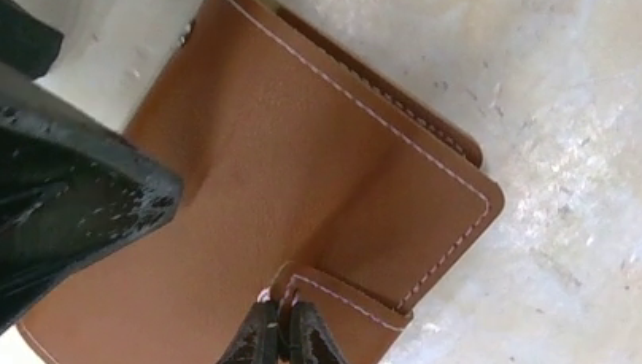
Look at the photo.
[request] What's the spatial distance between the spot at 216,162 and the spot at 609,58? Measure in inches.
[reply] ~3 inches
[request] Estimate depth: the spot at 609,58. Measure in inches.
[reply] ~6 inches
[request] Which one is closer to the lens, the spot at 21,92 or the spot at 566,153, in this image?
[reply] the spot at 21,92
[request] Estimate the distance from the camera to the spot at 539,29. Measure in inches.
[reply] ~6 inches
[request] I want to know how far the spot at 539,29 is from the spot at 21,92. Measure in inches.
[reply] ~4 inches
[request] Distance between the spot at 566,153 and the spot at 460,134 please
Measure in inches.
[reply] ~1 inch
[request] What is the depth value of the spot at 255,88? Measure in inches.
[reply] ~6 inches
